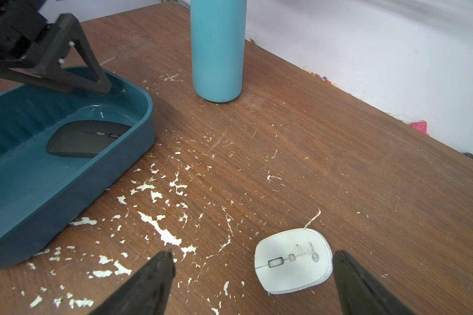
> Looking at this photo, which side of the black mouse at (80,139) holds the white mouse at (292,254), right or left?
A. left B. right
B
> If the black mouse at (80,139) were shoved sideways into the white mouse at (292,254), which side of the black mouse at (80,139) would take the hit, right or left, as the camera sees it?
A. right B. left
A
